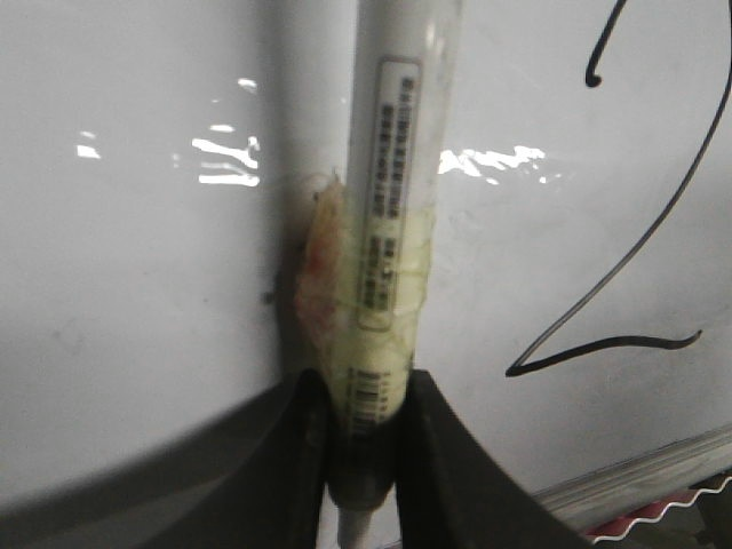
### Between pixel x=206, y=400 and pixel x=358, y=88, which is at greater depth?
pixel x=206, y=400

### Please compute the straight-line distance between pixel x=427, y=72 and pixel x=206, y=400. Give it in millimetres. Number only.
72

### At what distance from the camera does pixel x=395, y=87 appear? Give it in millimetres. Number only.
74

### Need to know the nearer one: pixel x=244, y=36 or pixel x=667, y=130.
pixel x=244, y=36

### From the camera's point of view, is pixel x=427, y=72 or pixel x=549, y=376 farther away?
pixel x=549, y=376

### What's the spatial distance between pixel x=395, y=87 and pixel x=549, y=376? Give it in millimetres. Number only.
108

